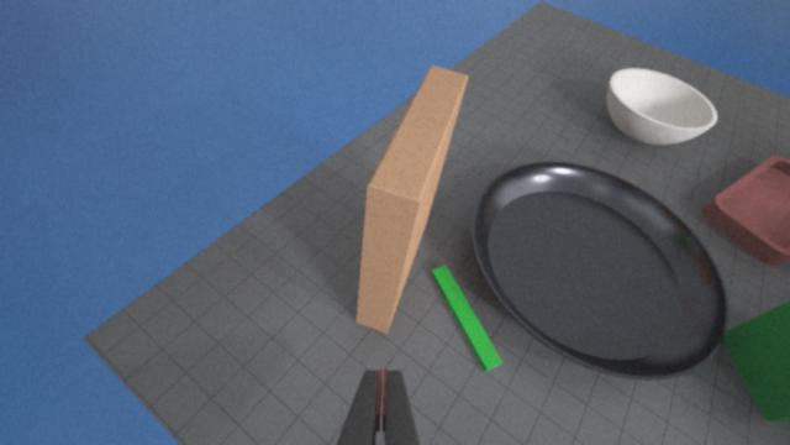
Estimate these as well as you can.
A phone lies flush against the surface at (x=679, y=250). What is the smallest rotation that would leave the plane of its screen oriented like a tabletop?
About 43°.

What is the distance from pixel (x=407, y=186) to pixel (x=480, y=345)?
About 11.5 cm.

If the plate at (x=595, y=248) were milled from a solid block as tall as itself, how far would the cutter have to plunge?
About 1.5 cm.

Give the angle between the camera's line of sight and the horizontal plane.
About 52°.

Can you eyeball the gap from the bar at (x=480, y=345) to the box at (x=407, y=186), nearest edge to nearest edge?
About 1.2 cm.

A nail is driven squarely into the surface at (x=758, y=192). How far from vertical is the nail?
About 0°.

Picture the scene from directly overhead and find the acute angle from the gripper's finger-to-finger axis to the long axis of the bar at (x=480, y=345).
About 66°.

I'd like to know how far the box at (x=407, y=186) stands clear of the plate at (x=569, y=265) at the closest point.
About 2.5 cm.

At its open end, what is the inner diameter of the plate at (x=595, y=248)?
About 14.6 cm.

